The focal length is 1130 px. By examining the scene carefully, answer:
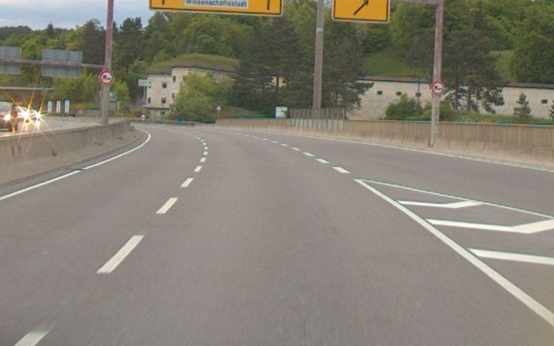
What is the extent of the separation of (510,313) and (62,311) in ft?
11.3

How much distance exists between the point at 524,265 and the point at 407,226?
365 cm

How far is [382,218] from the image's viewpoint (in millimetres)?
16165

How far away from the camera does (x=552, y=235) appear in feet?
46.4

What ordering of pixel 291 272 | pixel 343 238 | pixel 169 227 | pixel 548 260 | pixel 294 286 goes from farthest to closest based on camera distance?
1. pixel 169 227
2. pixel 343 238
3. pixel 548 260
4. pixel 291 272
5. pixel 294 286

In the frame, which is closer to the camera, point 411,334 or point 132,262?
point 411,334

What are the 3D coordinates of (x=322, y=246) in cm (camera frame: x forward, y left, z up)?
(1297, -52, -80)

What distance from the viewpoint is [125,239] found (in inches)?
528

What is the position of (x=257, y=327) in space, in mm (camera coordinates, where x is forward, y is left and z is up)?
(8239, 137, -1058)

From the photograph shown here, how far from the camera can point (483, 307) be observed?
9.13 m

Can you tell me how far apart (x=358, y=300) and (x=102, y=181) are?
15.0m

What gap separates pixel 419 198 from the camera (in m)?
19.9

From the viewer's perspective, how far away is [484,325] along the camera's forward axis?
8309mm

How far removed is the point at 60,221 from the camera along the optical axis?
50.2 ft

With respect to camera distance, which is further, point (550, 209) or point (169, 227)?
point (550, 209)

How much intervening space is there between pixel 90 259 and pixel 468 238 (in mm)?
4703

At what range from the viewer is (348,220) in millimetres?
15846

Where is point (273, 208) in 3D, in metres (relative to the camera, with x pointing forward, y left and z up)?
(17.83, 0.05, -0.53)

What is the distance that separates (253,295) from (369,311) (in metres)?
1.15

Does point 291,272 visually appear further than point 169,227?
No

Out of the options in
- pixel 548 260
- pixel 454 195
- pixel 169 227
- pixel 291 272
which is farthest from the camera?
pixel 454 195

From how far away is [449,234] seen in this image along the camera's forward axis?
14.4m

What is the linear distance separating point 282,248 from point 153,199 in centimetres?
642
